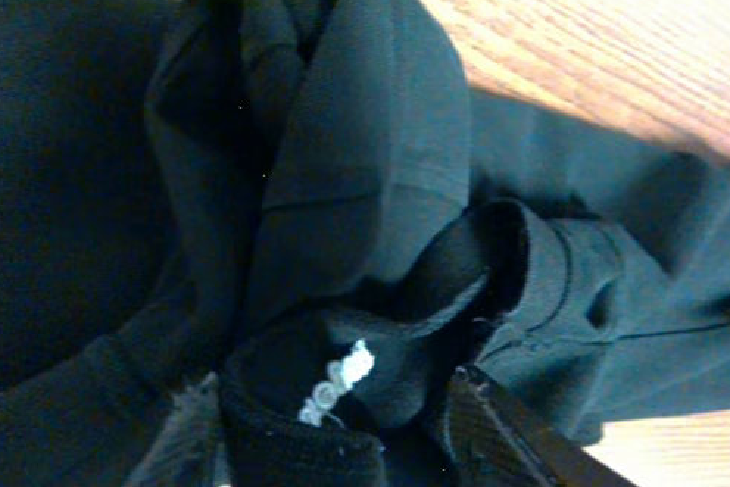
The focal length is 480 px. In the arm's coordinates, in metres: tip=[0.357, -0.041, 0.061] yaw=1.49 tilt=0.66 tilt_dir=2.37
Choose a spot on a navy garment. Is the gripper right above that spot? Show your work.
Navy garment: at (187, 212)
Spot straight below the gripper: (238, 331)
Gap right in the image ~ -0.021 m
Gap up in the image ~ 0.037 m
Image right, in the arm's axes = (cos(yaw), sin(yaw)) = (cos(1.49), sin(1.49)) = (0.081, 0.997)
Image up, in the arm's axes = (-sin(yaw), cos(yaw)) = (-0.997, 0.081)
Move = gap right * image right + gap up * image up = -0.021 * (0.081, 0.997) + 0.037 * (-0.997, 0.081) = (-0.039, -0.018) m
Goal = tip + move = (0.357, -0.041) + (-0.039, -0.018) = (0.318, -0.059) m
Length of the move = sqrt((-0.039)**2 + (-0.018)**2) = 0.043 m
Lined up (within 0.02 m)? 0.043 >= 0.02, so no
